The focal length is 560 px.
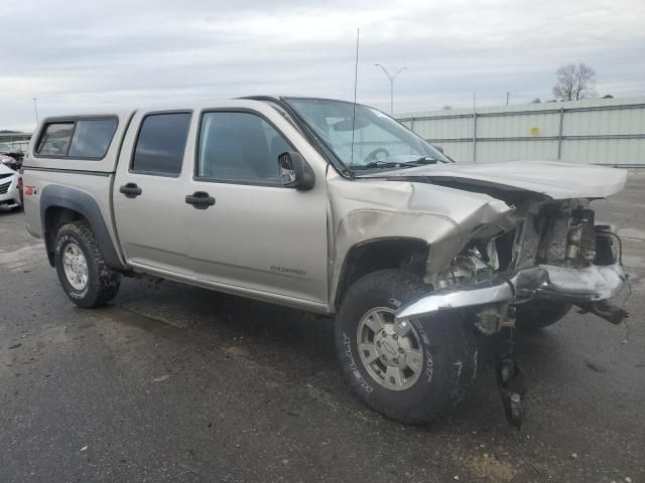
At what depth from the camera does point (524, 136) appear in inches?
818

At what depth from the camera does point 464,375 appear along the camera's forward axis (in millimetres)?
2955

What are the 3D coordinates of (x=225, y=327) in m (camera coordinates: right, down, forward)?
(-0.85, 0.75, 4.89)

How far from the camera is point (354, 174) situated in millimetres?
3459

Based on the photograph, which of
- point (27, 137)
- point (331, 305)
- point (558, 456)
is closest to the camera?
point (558, 456)

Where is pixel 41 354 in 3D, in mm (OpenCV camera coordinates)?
(-2225, 899, 4441)

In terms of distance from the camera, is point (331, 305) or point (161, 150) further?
point (161, 150)

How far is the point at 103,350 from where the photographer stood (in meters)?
4.46

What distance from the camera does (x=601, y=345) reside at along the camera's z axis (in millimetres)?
4281

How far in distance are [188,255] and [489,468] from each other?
2.60 metres

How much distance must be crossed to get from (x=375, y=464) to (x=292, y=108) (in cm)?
230

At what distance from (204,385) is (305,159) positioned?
5.46 ft

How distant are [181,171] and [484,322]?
2493 mm

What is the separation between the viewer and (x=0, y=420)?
3.43 m

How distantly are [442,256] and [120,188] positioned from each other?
2.99 meters

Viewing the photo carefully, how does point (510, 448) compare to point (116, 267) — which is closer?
point (510, 448)

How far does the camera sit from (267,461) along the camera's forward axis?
9.57 ft

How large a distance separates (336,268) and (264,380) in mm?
1028

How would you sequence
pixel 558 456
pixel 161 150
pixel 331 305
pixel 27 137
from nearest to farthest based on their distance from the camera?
pixel 558 456, pixel 331 305, pixel 161 150, pixel 27 137

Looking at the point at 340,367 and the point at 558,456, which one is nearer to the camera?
the point at 558,456

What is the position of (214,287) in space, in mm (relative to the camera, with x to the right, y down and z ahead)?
(-824, 349, 4262)

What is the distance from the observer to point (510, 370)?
3016 millimetres

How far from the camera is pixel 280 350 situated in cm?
435
